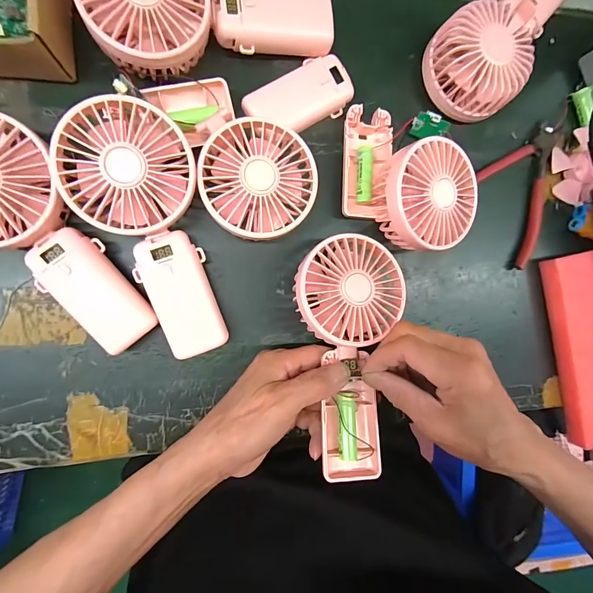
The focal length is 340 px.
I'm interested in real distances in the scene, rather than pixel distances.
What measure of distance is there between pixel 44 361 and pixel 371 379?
0.831ft

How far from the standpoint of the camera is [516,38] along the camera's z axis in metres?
0.294

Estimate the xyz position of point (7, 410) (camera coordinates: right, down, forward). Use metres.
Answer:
(-0.223, 0.088, 0.264)

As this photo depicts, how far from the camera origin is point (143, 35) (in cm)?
23.8

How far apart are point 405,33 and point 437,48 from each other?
0.042m

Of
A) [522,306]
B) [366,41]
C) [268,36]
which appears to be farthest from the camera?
[522,306]

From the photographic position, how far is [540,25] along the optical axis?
0.308 meters

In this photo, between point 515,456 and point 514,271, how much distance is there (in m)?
0.190

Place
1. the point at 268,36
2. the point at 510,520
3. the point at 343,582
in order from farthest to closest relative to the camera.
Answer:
1. the point at 510,520
2. the point at 268,36
3. the point at 343,582

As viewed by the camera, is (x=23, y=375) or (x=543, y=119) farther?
(x=543, y=119)

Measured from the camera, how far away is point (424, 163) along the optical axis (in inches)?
10.48

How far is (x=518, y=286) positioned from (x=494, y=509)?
1.197ft

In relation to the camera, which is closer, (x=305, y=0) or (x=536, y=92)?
(x=305, y=0)

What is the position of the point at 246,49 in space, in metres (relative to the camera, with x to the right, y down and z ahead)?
(-0.040, -0.196, 0.272)

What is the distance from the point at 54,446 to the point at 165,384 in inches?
3.78

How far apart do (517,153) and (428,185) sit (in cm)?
14.2

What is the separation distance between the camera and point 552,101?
34.6 cm

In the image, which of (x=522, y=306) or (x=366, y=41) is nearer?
(x=366, y=41)

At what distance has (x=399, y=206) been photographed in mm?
262

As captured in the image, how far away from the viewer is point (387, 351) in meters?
0.246

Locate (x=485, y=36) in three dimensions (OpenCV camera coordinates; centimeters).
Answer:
(15.5, -21.4, 28.1)

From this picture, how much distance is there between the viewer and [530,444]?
0.237 meters

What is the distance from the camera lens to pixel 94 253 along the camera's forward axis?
9.89 inches
